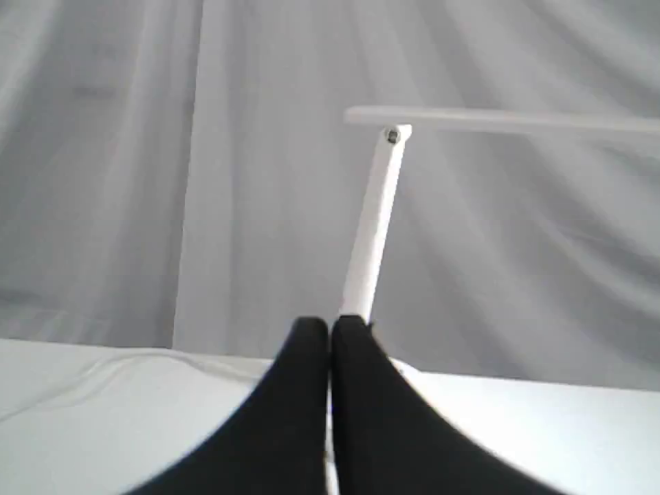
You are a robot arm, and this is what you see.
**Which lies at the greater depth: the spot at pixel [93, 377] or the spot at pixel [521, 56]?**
That would be the spot at pixel [521, 56].

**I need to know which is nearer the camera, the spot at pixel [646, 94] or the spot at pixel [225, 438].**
The spot at pixel [225, 438] is nearer the lens.

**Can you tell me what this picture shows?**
Two dark gripper fingers point toward a white surface where a slanted white post meets a horizontal white bar, with a cable lying nearby and a pale grey curtain-like backdrop behind.

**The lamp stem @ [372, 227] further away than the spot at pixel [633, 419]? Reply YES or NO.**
NO

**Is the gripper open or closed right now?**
The gripper looks closed, with its two dark fingers meeting in the middle.

